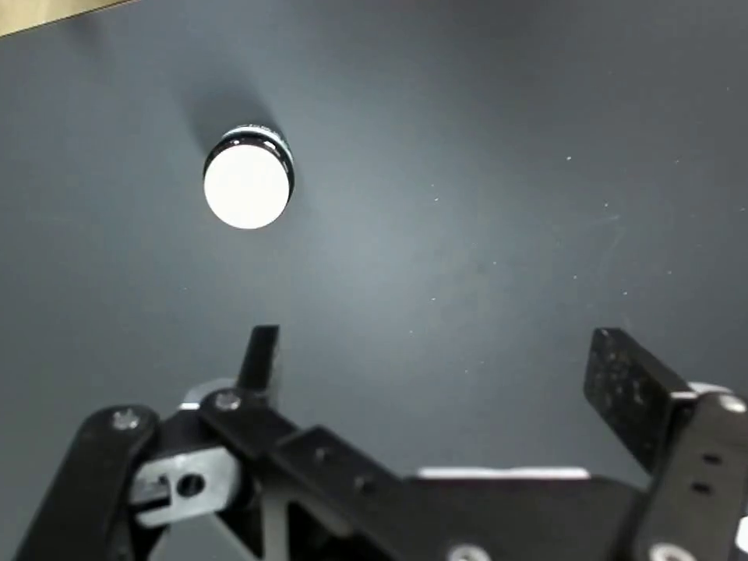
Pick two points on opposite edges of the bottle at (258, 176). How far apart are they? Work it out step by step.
Physical size ~ 5.9 cm
Edges: (202, 176), (294, 176)
Size in pixels = 294 - 202 = 92 px
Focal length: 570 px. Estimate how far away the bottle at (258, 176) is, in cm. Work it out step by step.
Depth = focal length * physical size / size in pixels = 570 * 5.9 / 92 = 36.6 cm
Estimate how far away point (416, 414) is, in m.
0.585
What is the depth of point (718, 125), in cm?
50.2
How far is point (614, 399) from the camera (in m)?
0.145
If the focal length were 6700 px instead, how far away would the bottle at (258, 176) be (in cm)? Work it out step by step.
Depth = focal length * physical size / size in pixels = 6700 * 5.9 / 92 = 429.7 cm
